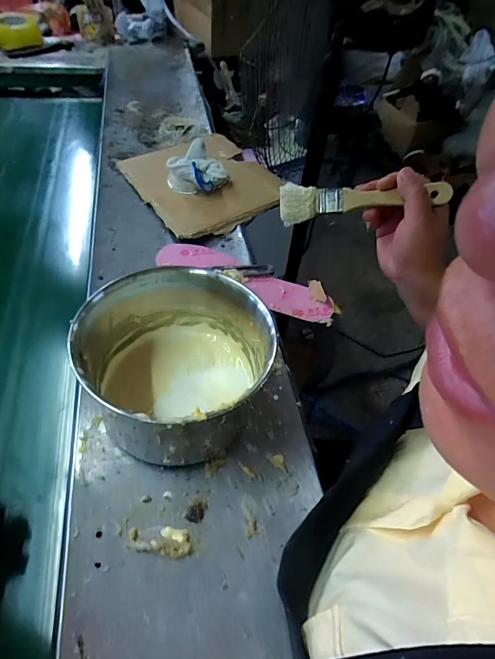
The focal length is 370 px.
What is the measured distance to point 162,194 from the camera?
645mm

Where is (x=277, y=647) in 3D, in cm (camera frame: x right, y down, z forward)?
(2.3, 24.5, 28.7)

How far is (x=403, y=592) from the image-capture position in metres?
0.185

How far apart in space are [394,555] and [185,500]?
0.658 ft

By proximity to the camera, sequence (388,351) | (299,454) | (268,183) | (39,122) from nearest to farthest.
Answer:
(299,454), (268,183), (39,122), (388,351)

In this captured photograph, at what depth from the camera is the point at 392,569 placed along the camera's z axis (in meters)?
0.201

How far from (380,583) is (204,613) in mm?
168

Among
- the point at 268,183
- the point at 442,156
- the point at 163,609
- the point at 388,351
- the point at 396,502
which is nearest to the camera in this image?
the point at 396,502

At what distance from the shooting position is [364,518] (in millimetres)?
248

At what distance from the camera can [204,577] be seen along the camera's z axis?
0.310 meters

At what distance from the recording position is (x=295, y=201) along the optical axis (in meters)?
0.369

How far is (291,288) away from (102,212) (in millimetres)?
336

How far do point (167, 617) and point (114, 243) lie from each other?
18.22 inches

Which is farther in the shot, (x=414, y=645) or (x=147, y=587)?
(x=147, y=587)

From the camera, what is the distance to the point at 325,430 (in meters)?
1.184

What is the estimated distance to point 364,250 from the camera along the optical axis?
1781mm

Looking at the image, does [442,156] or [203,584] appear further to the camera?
[442,156]

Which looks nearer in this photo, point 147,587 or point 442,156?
point 147,587

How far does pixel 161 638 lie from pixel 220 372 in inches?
9.16

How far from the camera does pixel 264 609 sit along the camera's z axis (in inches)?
11.85

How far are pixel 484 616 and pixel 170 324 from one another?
36.3 cm

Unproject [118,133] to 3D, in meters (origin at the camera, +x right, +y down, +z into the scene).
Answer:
(-0.275, -0.418, 0.791)

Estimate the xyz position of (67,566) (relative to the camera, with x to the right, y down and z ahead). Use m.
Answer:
(-0.141, 0.186, 0.292)
